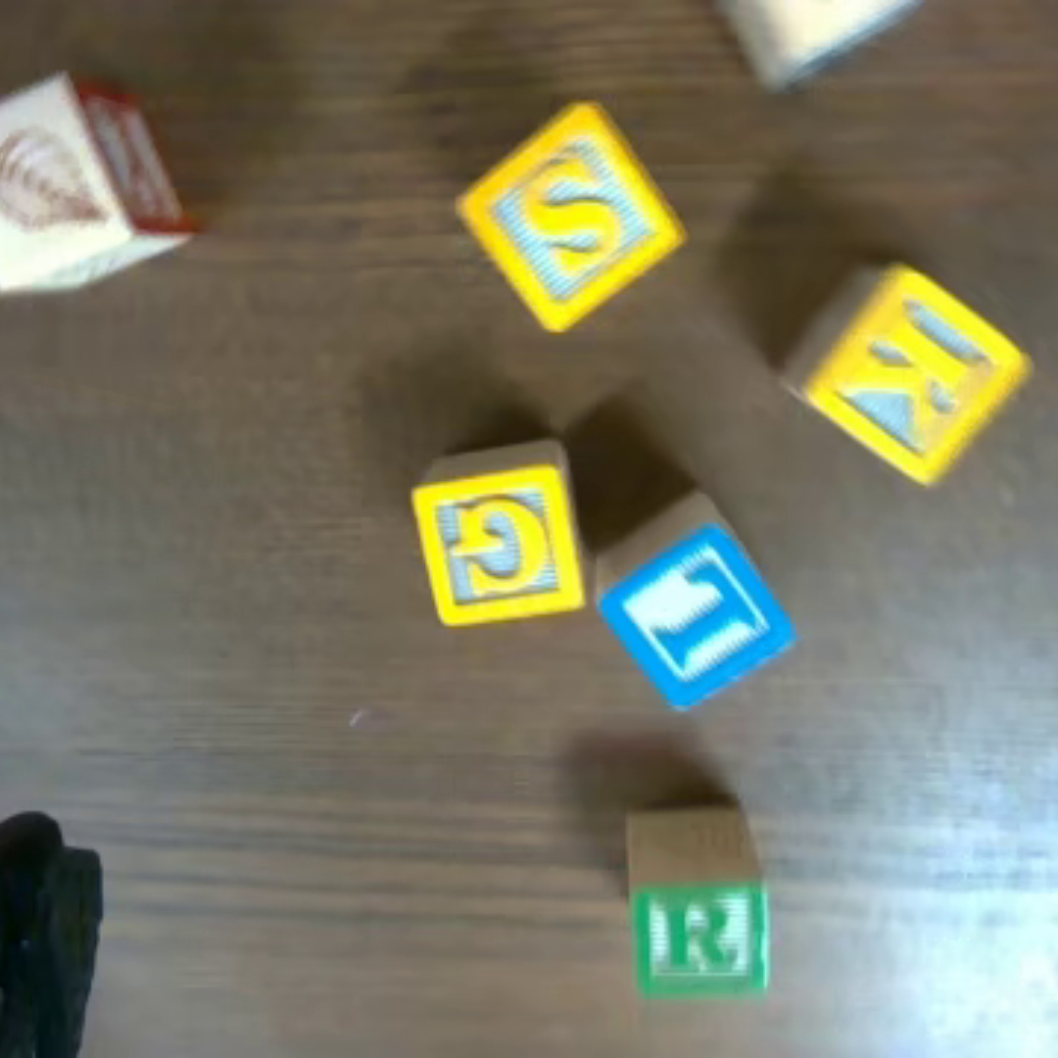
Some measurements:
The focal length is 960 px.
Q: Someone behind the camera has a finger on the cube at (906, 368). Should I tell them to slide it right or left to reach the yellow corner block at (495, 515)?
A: left
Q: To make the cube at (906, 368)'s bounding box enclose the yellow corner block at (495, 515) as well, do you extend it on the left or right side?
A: left
